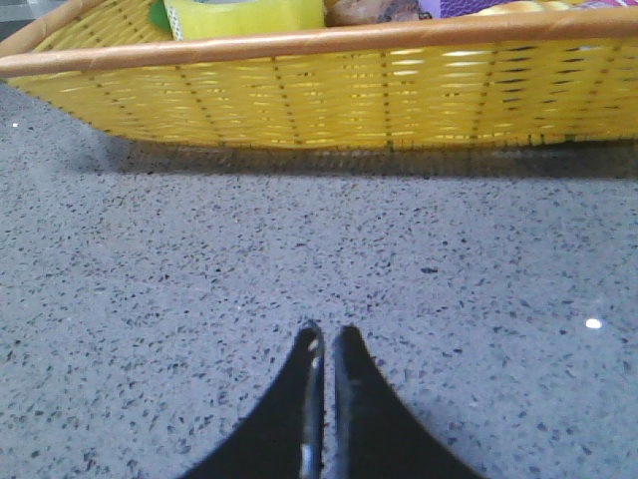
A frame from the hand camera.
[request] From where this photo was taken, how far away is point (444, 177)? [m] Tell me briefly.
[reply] Relative to the camera, point (444, 177) sits at a depth of 0.235 m.
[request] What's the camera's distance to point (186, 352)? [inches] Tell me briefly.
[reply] Point (186, 352) appears at a camera distance of 6.7 in.
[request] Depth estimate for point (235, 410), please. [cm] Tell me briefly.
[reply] In camera coordinates, point (235, 410) has a depth of 15.1 cm.
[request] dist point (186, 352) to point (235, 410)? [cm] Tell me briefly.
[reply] The 3D distance between point (186, 352) and point (235, 410) comes to 3.1 cm.
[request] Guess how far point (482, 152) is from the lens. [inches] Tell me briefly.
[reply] The estimated depth of point (482, 152) from the camera is 9.7 in.
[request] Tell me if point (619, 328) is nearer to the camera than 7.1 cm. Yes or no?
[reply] no
